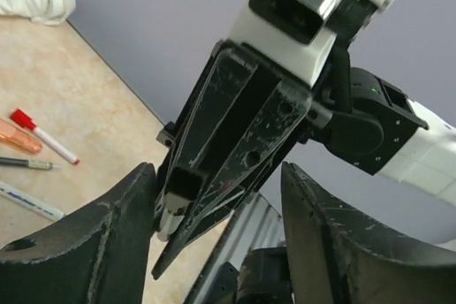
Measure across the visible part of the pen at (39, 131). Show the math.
Real size ≈ 10.3 cm
Endpoints: (13, 112), (78, 160)
Apparent size = √((78 − 13)² + (160 − 112)²) = 81 px
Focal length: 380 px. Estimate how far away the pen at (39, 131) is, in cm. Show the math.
Depth = focal length × real size ÷ apparent size = 380 × 10.3 ÷ 81 = 48.3 cm
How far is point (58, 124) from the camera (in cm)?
54.1
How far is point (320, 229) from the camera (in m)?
0.089
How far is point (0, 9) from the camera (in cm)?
57.8
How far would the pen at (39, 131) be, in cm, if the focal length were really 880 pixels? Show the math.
Depth = focal length × real size ÷ apparent size = 880 × 10.3 ÷ 81 = 111.9 cm
